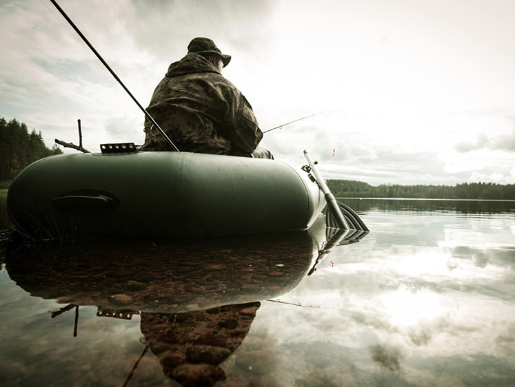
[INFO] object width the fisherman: 0.59 m
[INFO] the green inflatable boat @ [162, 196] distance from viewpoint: 1.38 m
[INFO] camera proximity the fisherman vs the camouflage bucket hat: the fisherman
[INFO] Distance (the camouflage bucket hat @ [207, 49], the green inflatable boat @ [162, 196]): 1.01 m
